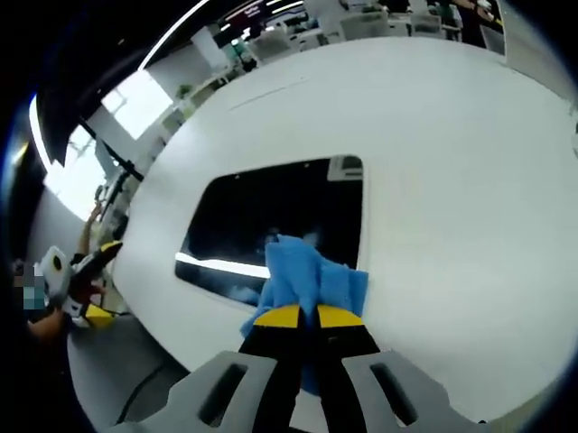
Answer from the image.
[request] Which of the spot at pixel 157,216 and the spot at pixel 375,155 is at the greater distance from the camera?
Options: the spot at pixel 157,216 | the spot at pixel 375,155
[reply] the spot at pixel 157,216
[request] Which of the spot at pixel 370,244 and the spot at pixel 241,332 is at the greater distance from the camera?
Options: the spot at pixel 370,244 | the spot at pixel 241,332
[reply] the spot at pixel 370,244
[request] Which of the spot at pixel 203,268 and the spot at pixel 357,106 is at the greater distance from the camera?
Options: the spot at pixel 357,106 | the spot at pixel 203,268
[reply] the spot at pixel 357,106
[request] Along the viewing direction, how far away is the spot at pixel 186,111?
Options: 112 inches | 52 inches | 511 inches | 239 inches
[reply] 112 inches
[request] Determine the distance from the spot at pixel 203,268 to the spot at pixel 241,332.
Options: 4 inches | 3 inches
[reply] 4 inches
